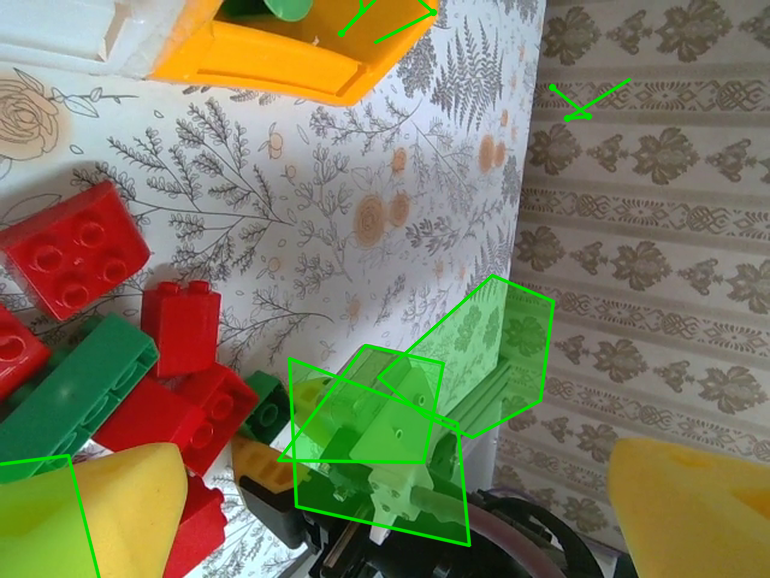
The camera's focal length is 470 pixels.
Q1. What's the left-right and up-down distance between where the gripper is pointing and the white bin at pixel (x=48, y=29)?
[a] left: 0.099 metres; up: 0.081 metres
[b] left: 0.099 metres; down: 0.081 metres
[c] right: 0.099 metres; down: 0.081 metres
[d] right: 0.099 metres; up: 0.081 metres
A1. [a] left: 0.099 metres; up: 0.081 metres

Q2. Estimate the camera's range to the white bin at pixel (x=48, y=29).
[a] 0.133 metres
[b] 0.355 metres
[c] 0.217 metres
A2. [a] 0.133 metres

